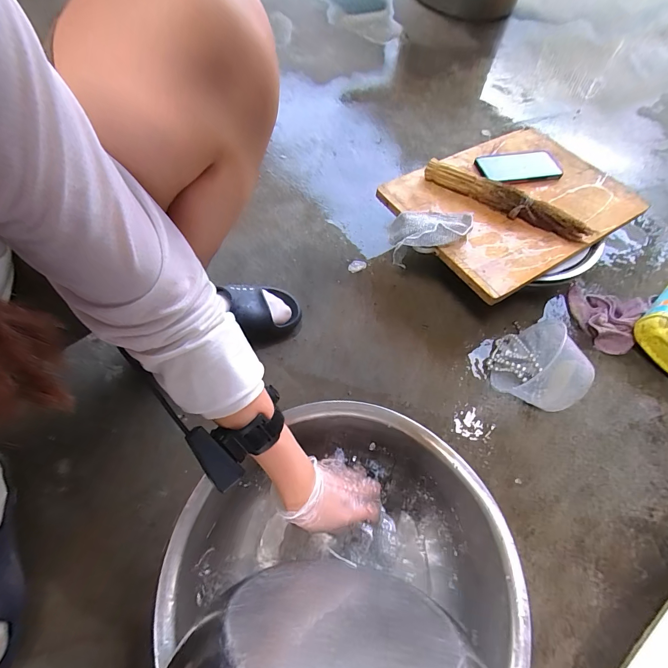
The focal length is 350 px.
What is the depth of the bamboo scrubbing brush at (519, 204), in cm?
65.3
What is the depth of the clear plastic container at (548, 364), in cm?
57.9
